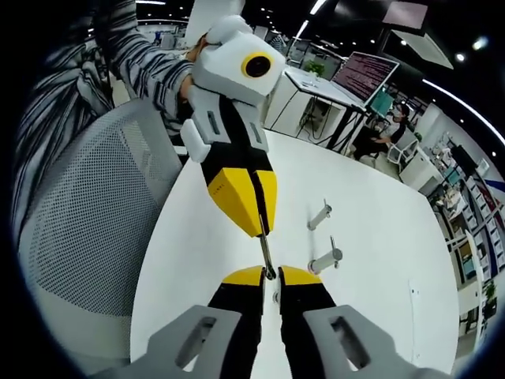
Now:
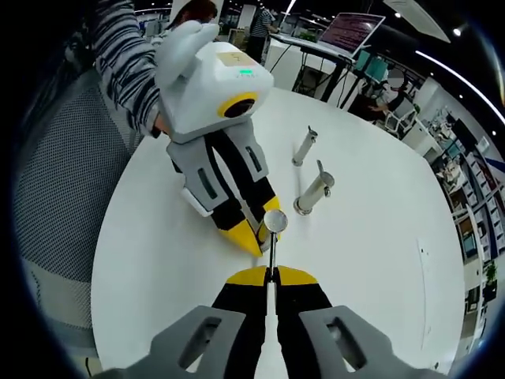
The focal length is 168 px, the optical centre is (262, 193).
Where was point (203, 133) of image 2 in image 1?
moved
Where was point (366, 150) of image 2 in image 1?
[369, 203]
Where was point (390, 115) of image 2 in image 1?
[393, 147]
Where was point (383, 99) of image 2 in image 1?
[386, 131]
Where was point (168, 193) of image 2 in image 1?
[204, 255]
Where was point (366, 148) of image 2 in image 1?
[370, 201]
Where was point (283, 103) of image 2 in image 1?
[299, 157]
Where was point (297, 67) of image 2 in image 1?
[306, 99]
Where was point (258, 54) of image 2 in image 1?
hidden
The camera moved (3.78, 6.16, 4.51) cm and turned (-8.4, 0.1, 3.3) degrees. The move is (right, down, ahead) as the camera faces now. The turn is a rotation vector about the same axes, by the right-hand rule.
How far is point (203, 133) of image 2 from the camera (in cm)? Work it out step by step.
In image 1: it moved, so can't triangulate
Depth ≈ 11.9 cm
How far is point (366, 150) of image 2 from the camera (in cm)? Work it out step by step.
In image 1: (369, 203)
Lens distortion: too large to triangulate
Depth ≈ 36.1 cm
